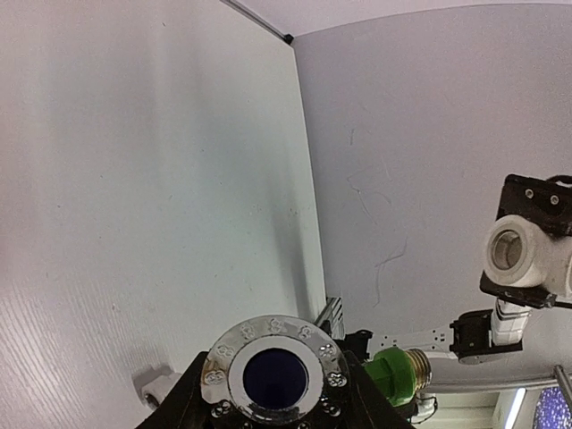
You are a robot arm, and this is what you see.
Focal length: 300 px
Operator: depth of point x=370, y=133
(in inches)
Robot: The depth is 28.5 in.
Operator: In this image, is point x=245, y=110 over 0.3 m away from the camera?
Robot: yes
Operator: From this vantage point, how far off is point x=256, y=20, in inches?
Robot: Close to 23.5 in.
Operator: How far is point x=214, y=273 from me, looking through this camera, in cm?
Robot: It's roughly 40.3 cm from the lens.
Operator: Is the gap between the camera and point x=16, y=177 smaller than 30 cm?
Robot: yes
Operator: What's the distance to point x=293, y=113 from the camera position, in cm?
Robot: Close to 69.6 cm.
